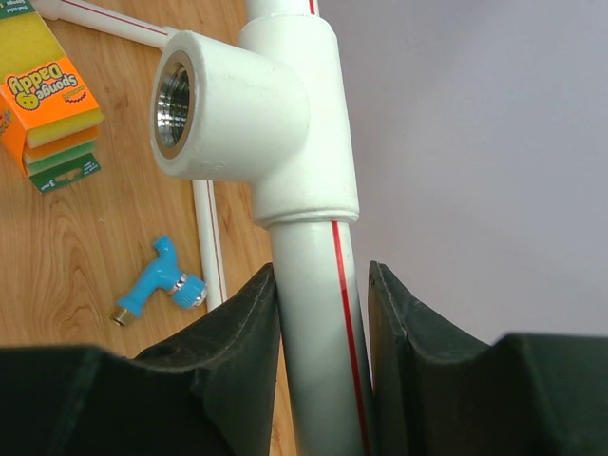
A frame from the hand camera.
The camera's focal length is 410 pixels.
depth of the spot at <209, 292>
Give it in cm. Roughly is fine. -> 51
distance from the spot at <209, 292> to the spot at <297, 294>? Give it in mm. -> 419
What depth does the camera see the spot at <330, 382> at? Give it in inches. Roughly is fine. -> 4
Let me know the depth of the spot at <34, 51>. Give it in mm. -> 377
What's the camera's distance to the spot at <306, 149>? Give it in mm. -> 114
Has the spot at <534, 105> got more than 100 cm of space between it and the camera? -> No
